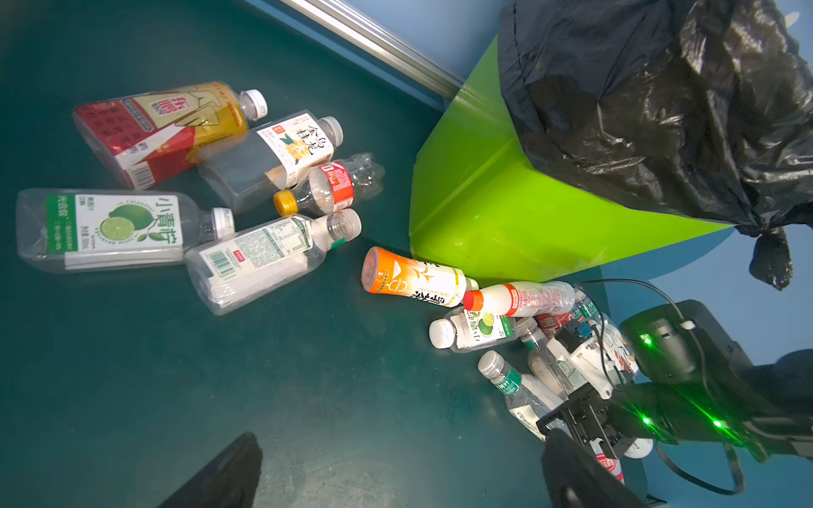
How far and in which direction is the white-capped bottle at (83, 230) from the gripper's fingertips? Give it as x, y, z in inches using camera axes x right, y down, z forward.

(-11.0, -3.5, 6.1)

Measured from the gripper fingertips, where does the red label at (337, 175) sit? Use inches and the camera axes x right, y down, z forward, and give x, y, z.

(-3.2, -6.8, 10.8)

